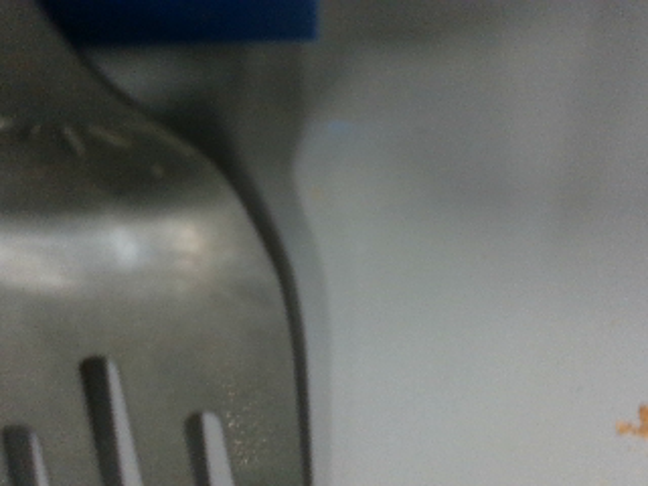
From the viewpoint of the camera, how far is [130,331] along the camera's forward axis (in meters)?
0.074

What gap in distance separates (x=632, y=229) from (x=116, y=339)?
0.200ft

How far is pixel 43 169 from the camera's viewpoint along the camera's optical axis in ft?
0.226

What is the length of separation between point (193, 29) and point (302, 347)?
37mm

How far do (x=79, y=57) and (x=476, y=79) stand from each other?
41 mm

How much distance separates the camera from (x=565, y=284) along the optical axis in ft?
0.236

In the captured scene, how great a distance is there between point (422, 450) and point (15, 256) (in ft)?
0.177

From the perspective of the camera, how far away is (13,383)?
72mm

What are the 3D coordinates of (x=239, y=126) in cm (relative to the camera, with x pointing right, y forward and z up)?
(-1.0, 6.6, 1.2)

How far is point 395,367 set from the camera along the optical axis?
0.244 feet

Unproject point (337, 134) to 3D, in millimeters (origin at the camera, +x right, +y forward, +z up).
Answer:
(0, 66, 11)

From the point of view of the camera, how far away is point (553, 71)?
0.065 meters

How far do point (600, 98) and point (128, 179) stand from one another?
0.052 m

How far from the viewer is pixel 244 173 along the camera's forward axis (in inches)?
2.65

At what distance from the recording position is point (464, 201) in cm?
6.9

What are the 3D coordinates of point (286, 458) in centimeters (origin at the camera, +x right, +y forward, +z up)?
(-0.6, 7.5, -2.6)

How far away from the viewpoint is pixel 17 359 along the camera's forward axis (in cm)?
7.1

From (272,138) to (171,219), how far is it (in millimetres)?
15
